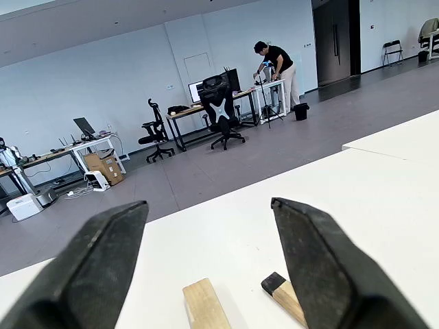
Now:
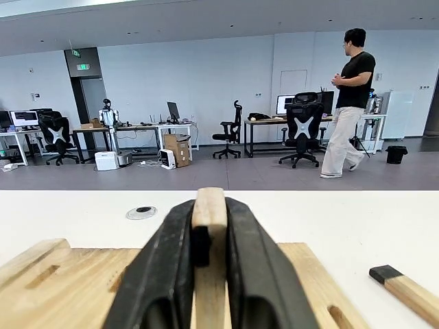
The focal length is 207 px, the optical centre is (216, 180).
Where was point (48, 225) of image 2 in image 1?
out of view
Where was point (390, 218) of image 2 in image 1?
hidden
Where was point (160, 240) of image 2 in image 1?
on the gripper
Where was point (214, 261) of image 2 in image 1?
moved
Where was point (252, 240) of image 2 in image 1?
on the gripper
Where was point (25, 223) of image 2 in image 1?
out of view
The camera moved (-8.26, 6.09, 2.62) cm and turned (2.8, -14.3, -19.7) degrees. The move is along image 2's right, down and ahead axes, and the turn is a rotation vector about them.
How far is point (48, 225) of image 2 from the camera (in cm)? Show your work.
Match in image 1: out of view, so can't triangulate
Depth ≈ 38.0 cm
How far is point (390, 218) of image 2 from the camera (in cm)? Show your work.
Match in image 1: hidden, so can't triangulate
Depth ≈ 35.1 cm
